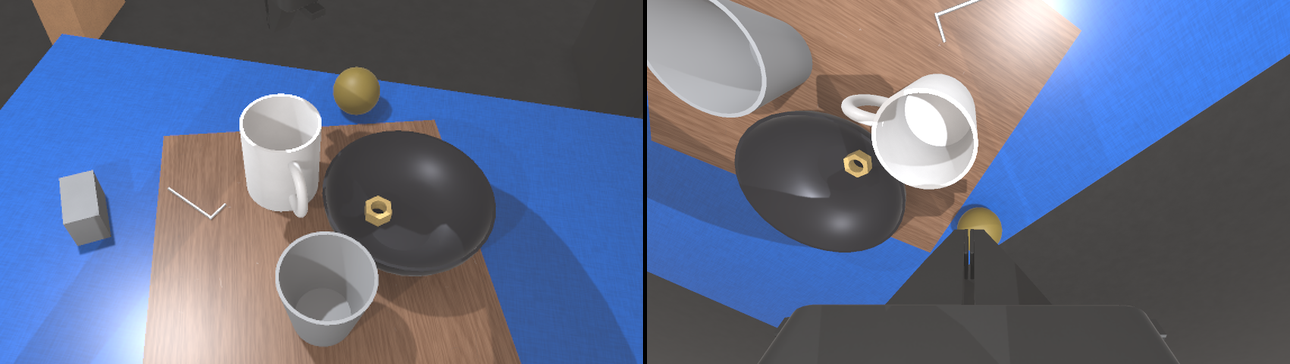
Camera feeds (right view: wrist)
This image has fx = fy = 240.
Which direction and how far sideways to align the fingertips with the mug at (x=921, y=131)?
5.3 cm to the left
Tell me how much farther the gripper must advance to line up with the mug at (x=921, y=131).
approx. 16.9 cm
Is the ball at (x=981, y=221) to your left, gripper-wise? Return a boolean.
false
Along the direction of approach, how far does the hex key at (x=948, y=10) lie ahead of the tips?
approx. 16.8 cm
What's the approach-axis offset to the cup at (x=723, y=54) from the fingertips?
approx. 14.1 cm
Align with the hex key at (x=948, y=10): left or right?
left
